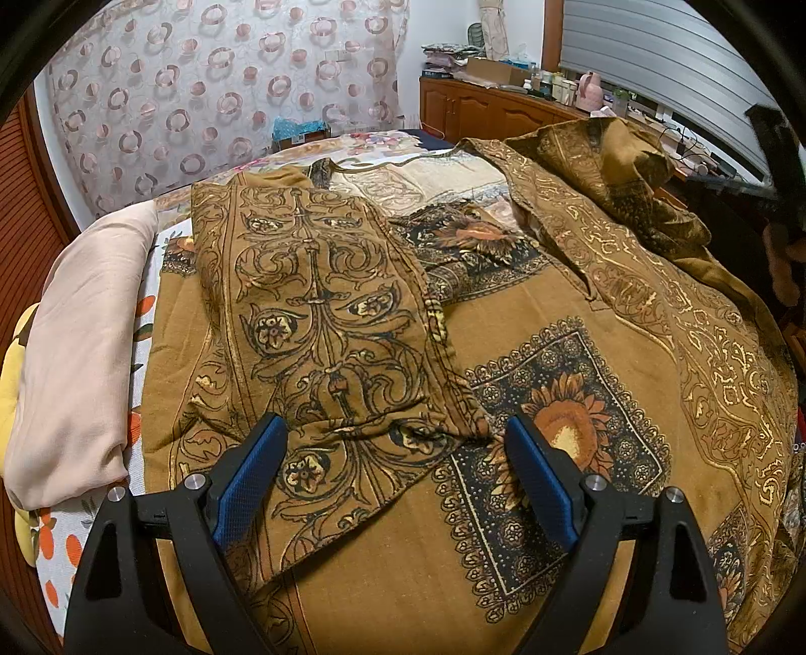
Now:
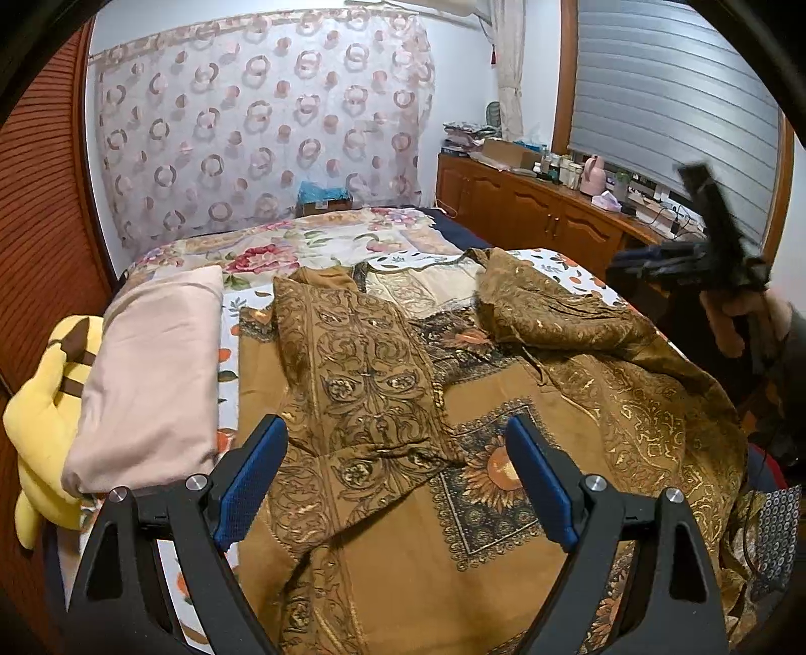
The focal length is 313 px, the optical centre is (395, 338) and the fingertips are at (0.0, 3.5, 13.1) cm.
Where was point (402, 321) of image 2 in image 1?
[376, 217]
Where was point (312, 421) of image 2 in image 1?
[235, 391]
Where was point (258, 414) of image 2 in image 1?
[166, 382]
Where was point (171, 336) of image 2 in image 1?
[81, 295]
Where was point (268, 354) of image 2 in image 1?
[190, 291]
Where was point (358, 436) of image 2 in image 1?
[303, 409]
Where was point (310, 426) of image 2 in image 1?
[232, 399]
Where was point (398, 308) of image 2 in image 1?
[370, 203]
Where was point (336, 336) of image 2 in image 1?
[267, 248]
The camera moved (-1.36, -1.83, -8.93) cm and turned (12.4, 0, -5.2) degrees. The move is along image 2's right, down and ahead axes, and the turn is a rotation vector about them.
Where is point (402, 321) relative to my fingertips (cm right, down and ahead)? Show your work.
In image 1: (376, 217)
Lens distortion: too large to triangulate
Depth ≈ 28.0 cm
Right of the camera = (x - centre x) * depth / focal length = (402 - 395) * 28.0 / 313 = 0.6 cm
Down from the camera = (y - centre y) * depth / focal length = (321 - 338) * 28.0 / 313 = -1.5 cm
From the fingertips = (right, down, depth) - fingertips = (0.6, -1.5, 28.0) - (0.0, 3.5, 13.1) = (0.6, -5.0, 14.9) cm
If I closed now, would that point be between the fingertips? no
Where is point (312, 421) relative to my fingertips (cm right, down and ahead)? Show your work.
In image 1: (235, 391)
Lens distortion: too large to triangulate
Depth ≈ 19.3 cm
Right of the camera ≈ -5.4 cm
Down from the camera ≈ 5.4 cm
From the fingertips = (right, down, depth) - fingertips = (-5.4, 5.4, 19.3) - (0.0, 3.5, 13.1) = (-5.4, 1.9, 6.2) cm
If I closed now, would that point be between the fingertips? no
